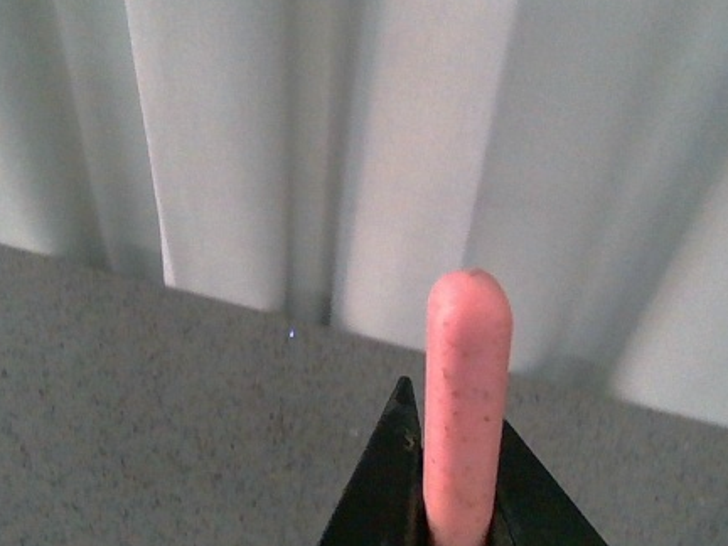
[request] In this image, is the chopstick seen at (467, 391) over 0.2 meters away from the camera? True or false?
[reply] False.
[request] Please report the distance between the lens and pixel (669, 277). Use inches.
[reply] 15.0 inches from the camera.
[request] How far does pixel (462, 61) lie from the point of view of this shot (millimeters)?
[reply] Maybe 294 millimeters.
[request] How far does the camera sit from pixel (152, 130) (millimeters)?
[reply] Depth: 365 millimeters.
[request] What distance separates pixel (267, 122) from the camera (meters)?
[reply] 0.366 meters, roughly.
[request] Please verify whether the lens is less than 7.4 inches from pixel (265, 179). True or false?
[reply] False.
